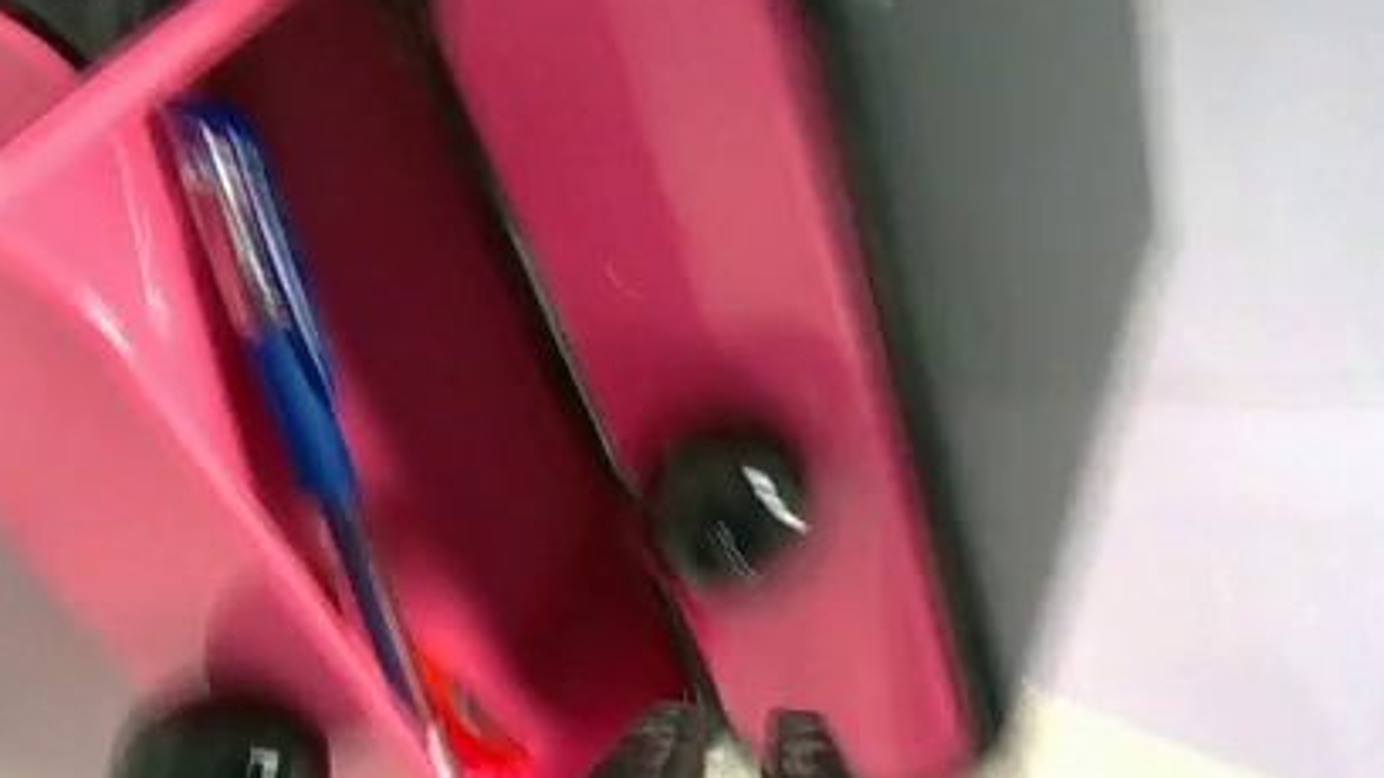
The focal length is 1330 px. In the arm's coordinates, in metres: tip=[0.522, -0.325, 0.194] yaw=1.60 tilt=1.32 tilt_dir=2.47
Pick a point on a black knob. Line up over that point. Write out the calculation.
Black knob: pixel (221, 776)
Spot straight below the gripper: (732, 737)
Gap right in the image ≈ 0.006 m (measured in the arm's xy plane; from this camera angle, the point appears left of the landing spot)
Gap up in the image ≈ -0.012 m
Image right, in the arm's axes = (cos(yaw), sin(yaw)) = (cos(1.60), sin(1.60)) = (-0.029, 1.000)
Image up, in the arm's axes = (-sin(yaw), cos(yaw)) = (-1.000, -0.029)
Move = gap right * image right + gap up * image up = 0.006 * (-0.029, 1.000) + (-0.012) * (-1.000, -0.029) = (0.012, 0.006) m
Goal = tip + move = (0.522, -0.325) + (0.012, 0.006) = (0.534, -0.319) m
Length of the move = sqrt(0.012^2 + 0.006^2) = 0.013 m
Lined up before the move (within 0.02 m)? 0.013 < 0.02, so yes
